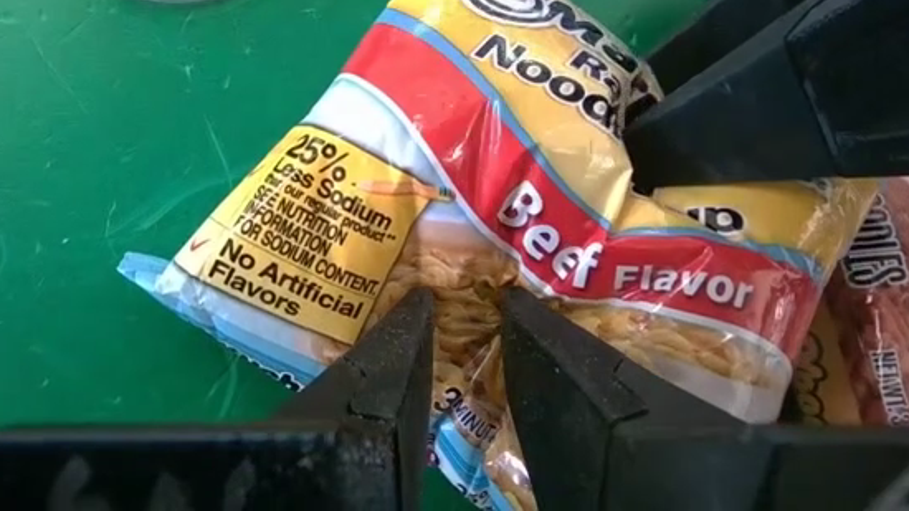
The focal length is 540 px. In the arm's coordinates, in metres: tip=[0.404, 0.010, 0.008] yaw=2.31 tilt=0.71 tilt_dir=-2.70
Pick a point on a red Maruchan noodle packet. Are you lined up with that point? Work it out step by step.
Red Maruchan noodle packet: at (885, 286)
Spot straight below the gripper: (467, 311)
Gap right in the picture ≈ 0.105 m
Gap up in the picture ≈ 0.008 m
Picture right, in the arm's axes = (cos(yaw), sin(yaw)) = (cos(2.31), sin(2.31)) = (-0.674, 0.739)
Picture up, in the arm's axes = (-sin(yaw), cos(yaw)) = (-0.739, -0.674)
Move = gap right × picture right + gap up × picture up = 0.105 × (-0.674, 0.739) + 0.008 × (-0.739, -0.674) = (-0.077, 0.072) m
Target = tip + move = (0.404, 0.010) + (-0.077, 0.072) = (0.327, 0.082) m
Length of the move = √((-0.077)² + 0.072²) = 0.105 m
Lined up (within 0.02 m)? 0.105 ≥ 0.02, so no
